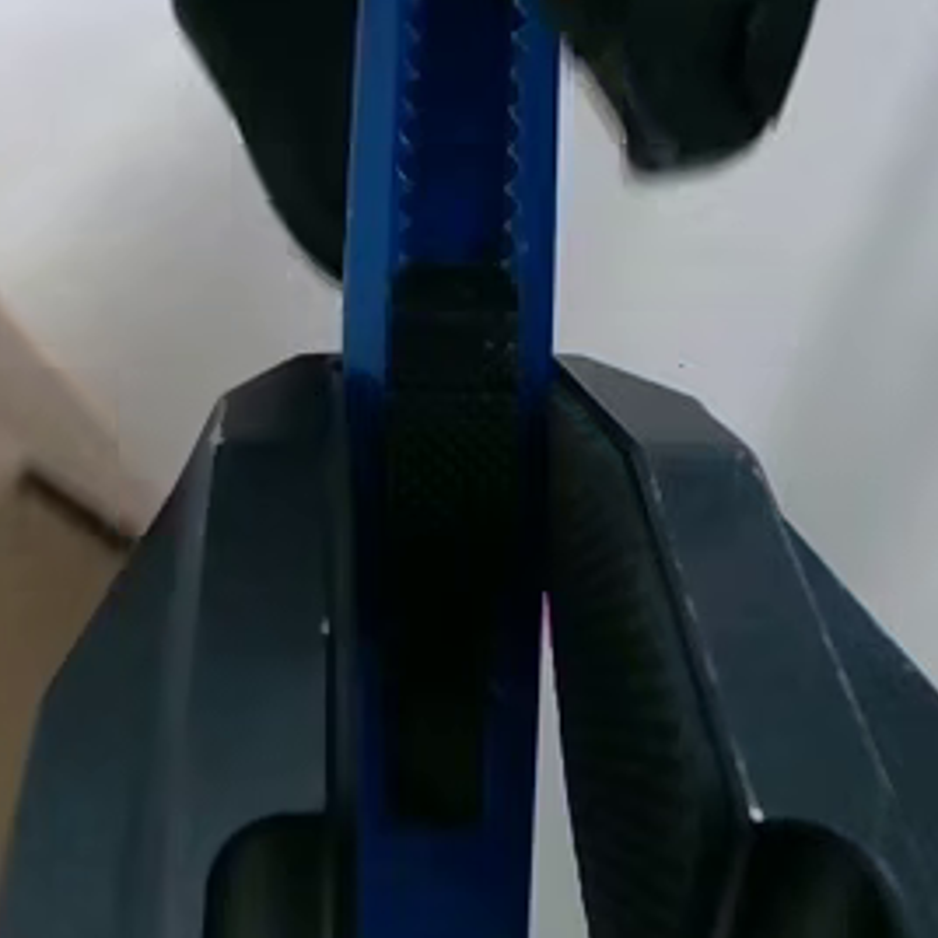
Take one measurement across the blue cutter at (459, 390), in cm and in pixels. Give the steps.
Actual span ≈ 1.3 cm
Edges: (349, 389), (549, 392)
Span in the image = √((549 - 349)² + (392 - 389)²) = 200 px
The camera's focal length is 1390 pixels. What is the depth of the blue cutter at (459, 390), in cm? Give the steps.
Distance from the camera = focal length · actual span / span in the image = 1390 · 1.3 / 200 = 9.0 cm
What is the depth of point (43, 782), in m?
0.062
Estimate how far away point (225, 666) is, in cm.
6.3
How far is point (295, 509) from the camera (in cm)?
7.2
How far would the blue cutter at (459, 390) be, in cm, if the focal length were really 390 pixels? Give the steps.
Distance from the camera = focal length · actual span / span in the image = 390 · 1.3 / 200 = 2.5 cm
